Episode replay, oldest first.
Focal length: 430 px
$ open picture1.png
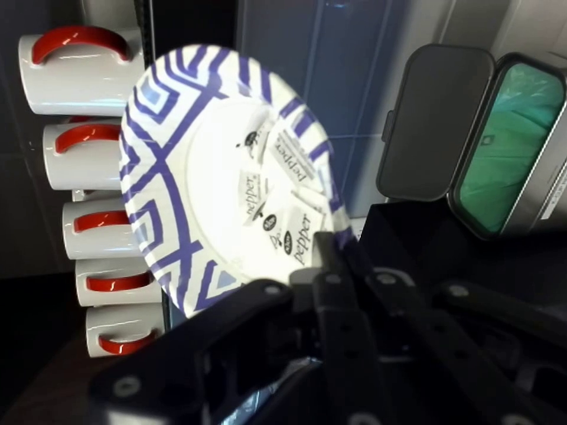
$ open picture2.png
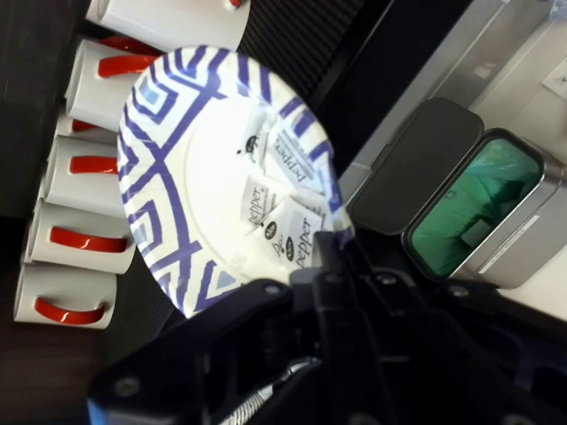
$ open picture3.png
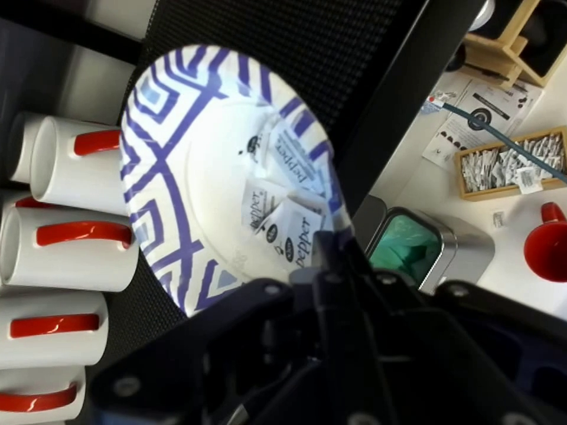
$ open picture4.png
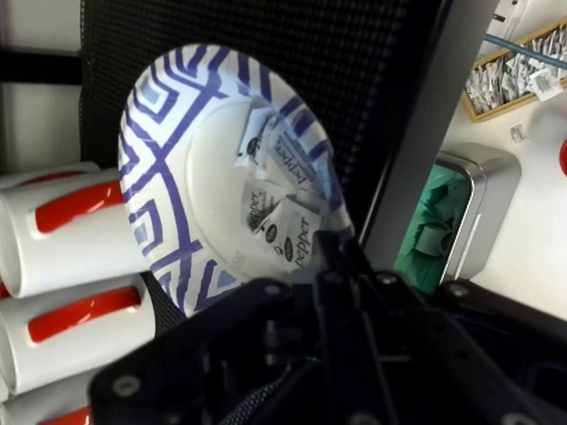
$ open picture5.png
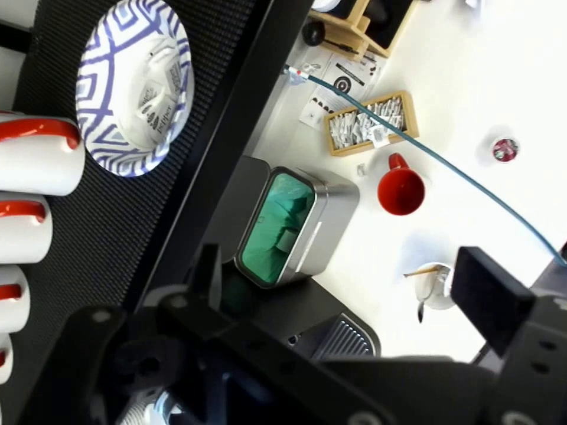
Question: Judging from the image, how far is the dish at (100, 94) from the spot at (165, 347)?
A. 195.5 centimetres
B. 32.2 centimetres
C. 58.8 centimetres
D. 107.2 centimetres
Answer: B

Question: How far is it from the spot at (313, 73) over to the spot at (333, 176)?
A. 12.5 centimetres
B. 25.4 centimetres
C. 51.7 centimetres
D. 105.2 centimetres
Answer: B

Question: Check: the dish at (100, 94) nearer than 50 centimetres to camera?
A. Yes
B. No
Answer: A

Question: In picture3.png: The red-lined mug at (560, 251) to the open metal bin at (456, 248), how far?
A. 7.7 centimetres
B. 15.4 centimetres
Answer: B

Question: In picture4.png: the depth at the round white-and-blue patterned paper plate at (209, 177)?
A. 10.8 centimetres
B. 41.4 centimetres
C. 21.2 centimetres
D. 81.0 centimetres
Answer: C

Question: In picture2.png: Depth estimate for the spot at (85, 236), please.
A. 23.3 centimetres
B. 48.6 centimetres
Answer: B

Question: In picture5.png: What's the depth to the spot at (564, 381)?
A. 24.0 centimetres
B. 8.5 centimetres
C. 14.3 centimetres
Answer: B

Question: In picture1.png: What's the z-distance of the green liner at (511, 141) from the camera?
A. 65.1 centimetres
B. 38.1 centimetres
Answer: A

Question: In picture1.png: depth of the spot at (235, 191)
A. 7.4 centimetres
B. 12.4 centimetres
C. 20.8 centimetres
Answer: C

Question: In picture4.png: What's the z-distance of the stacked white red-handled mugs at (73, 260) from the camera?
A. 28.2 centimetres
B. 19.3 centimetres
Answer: A

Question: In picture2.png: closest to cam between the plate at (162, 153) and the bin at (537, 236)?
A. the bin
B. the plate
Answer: B

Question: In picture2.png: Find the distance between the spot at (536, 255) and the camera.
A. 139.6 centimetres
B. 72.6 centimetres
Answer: B

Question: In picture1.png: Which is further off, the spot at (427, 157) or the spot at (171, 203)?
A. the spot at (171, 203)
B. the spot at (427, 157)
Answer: B

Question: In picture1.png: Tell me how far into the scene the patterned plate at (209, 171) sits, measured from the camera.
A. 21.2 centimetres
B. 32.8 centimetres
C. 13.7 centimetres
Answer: A

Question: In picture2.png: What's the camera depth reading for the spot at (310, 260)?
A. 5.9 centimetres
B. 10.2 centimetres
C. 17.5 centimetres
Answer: C

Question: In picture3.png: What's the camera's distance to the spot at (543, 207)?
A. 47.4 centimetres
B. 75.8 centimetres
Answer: B

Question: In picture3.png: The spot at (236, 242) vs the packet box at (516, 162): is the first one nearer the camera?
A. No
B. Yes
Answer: B

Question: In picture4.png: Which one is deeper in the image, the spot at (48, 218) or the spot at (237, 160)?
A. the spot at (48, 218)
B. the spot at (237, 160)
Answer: A

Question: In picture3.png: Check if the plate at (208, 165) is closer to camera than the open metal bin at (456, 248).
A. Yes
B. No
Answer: A

